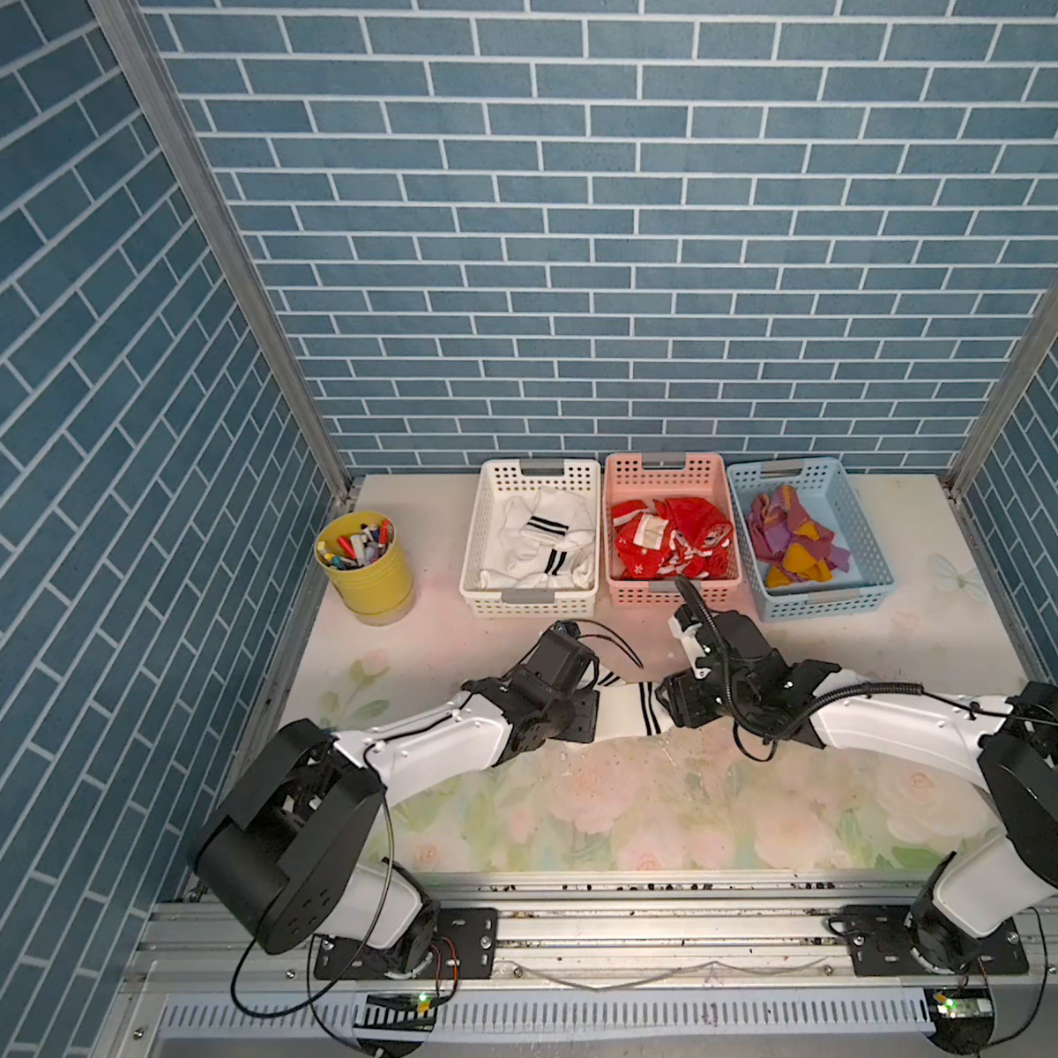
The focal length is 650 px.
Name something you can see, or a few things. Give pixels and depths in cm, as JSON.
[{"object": "purple striped sock front", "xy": [794, 548], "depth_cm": 104.5}, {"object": "yellow pen cup", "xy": [358, 551], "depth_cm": 96.4}, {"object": "blue plastic basket", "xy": [821, 486], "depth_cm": 119.7}]
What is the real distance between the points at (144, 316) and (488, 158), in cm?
45.7
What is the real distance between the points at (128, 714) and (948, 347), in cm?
124.1
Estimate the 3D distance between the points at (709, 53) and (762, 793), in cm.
91.0
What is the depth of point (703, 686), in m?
0.793
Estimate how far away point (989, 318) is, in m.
1.014
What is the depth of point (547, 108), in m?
0.788
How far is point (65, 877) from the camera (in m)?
0.650
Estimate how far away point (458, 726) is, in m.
0.577
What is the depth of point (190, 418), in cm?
84.3
